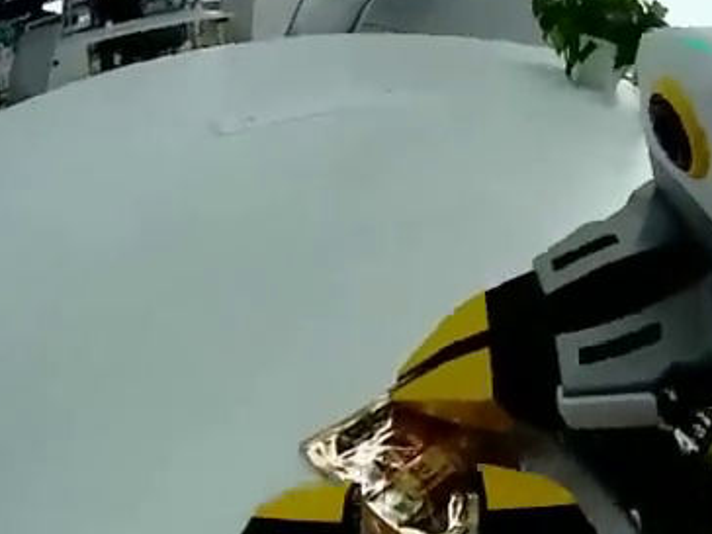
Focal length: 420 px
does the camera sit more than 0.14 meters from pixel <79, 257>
yes
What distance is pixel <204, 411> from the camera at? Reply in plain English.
From the look of it, pixel <204, 411> is 0.157 meters from the camera.
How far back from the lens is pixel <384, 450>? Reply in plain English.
From where the picture was taken, pixel <384, 450> is about 0.144 meters away.
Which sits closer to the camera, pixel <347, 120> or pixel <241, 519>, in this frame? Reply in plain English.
Of pixel <347, 120> and pixel <241, 519>, the shallower in depth is pixel <241, 519>.
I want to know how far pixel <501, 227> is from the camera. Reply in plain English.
The camera depth at pixel <501, 227> is 0.272 meters.
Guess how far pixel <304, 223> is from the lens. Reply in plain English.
The estimated depth of pixel <304, 223> from the camera is 0.265 meters.
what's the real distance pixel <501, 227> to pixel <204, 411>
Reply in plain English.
The direct distance between pixel <501, 227> and pixel <204, 411> works out to 0.219 meters.
